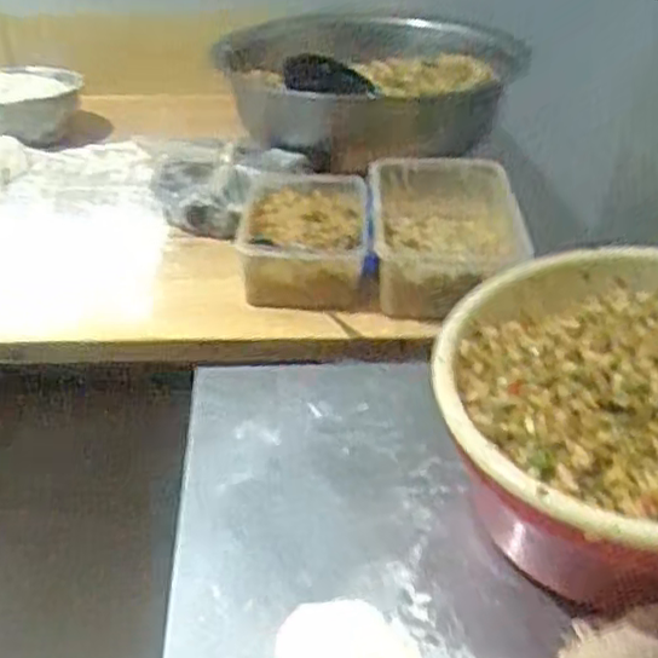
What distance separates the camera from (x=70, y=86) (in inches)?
50.74

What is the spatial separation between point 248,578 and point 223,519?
62 millimetres

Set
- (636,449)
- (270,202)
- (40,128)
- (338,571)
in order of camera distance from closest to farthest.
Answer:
(636,449) < (338,571) < (270,202) < (40,128)

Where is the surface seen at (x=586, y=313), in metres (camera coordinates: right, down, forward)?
(0.191, -0.011, 0.596)

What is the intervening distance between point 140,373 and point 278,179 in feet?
1.025

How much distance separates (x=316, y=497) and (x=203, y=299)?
15.13 inches

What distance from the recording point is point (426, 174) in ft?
3.445

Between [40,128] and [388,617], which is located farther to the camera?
[40,128]

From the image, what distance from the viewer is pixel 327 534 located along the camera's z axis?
0.576m

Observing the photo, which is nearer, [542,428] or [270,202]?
[542,428]

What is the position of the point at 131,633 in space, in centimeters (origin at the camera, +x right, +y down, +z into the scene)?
(-32.2, 49.6, 124.8)

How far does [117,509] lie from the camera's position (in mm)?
1174

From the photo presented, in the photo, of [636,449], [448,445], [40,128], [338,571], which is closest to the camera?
[636,449]

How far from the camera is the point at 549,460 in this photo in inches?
19.58

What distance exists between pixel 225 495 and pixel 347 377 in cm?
17.4

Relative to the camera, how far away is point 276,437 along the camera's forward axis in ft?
2.178

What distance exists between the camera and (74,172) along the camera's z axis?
4.027ft

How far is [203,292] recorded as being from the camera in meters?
0.933

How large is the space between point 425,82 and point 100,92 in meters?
0.581

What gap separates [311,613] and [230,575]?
0.065m

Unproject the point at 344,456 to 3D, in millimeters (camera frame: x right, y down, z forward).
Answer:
(12, 104, 640)

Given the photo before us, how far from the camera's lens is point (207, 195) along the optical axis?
3.475 ft

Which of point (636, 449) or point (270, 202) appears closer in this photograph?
point (636, 449)
